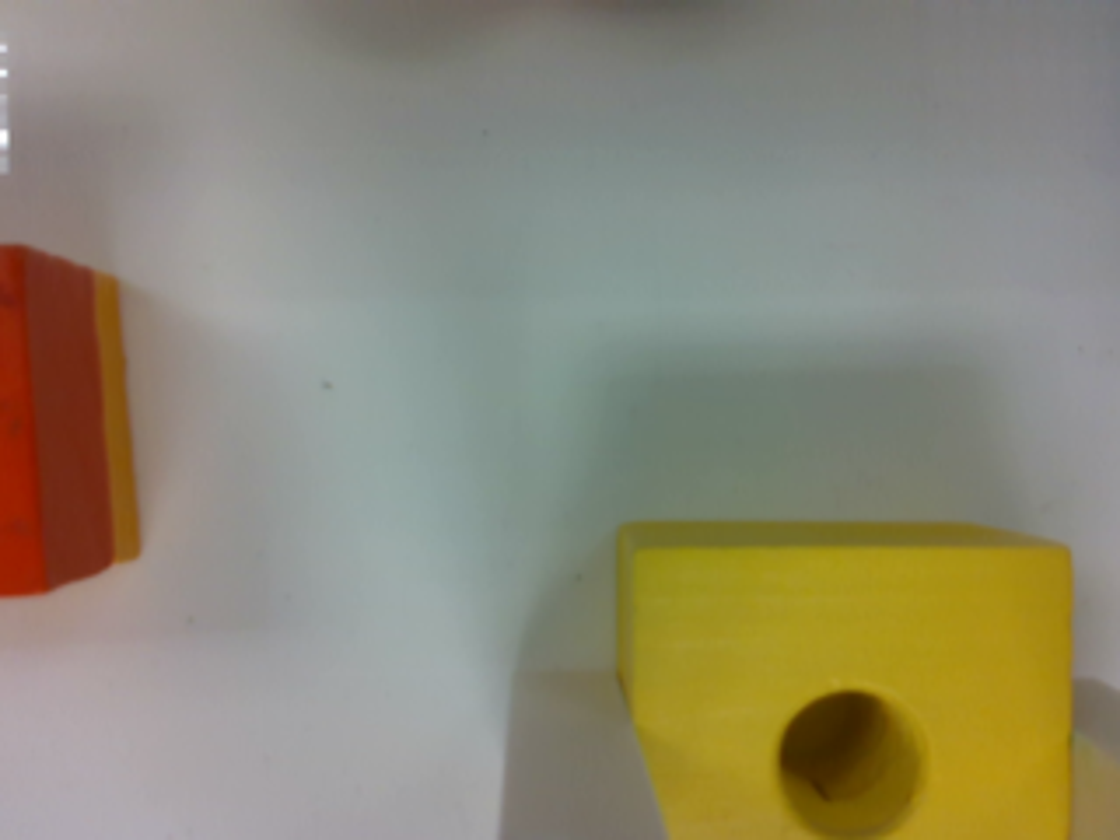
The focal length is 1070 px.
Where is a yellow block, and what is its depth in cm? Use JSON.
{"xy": [834, 680], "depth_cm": 12.2}
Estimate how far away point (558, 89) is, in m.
0.15
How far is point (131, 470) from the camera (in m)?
0.15
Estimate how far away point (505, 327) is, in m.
0.15
